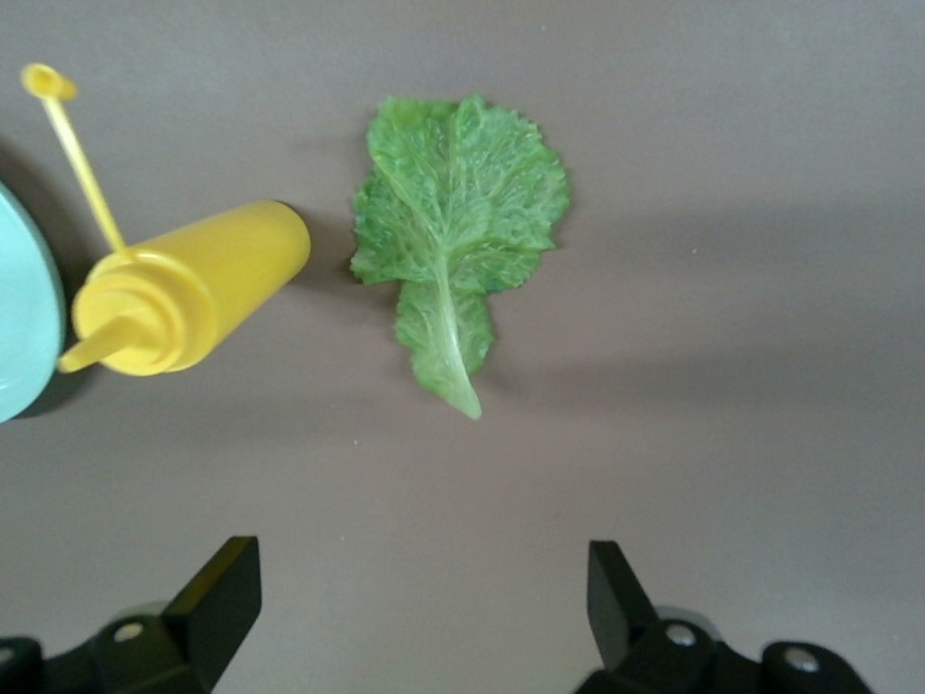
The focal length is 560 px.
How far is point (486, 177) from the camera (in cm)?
30.0
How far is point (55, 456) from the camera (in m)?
0.394
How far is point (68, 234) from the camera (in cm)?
33.4
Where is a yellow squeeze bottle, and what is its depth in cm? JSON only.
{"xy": [188, 295], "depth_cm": 19.5}
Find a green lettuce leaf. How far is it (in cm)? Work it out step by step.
Position in the image: (455, 219)
Endpoints: (396, 337), (496, 106)
Span in the image = √((496 - 396)² + (337 - 106)²) = 252 px
Physical span ≈ 13.7 cm
Distance from the camera = focal length × physical span / span in the image = 560 × 13.7 / 252 = 30.4 cm
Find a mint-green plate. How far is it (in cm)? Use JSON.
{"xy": [19, 311], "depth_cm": 34.8}
